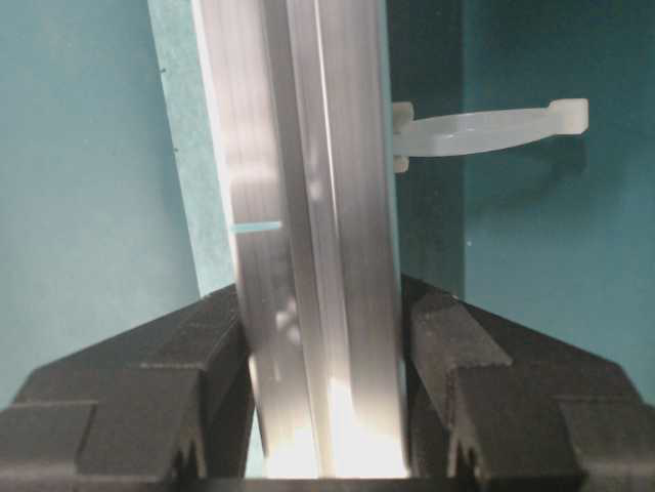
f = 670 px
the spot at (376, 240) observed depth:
0.12m
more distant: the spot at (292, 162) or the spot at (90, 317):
the spot at (90, 317)
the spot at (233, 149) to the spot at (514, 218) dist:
0.10m
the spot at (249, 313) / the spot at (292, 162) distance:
0.03m
